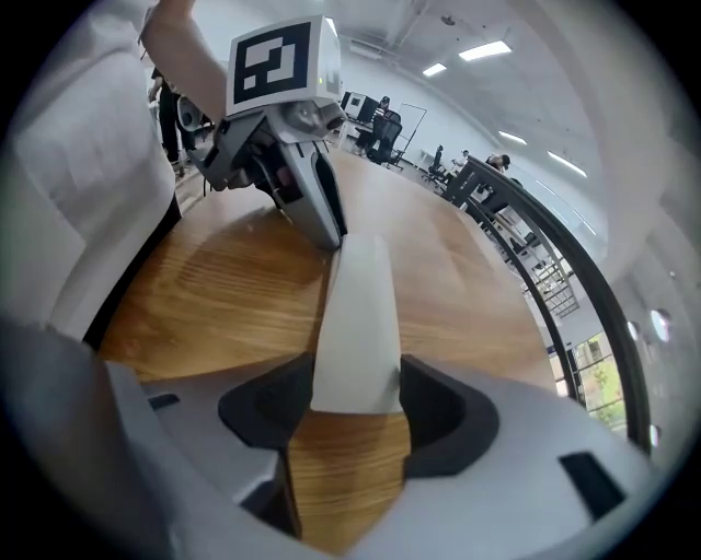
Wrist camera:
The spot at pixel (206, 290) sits 11 centimeters from the camera.
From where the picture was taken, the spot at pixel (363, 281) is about 13 centimeters away.
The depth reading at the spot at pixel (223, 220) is 16 centimeters.
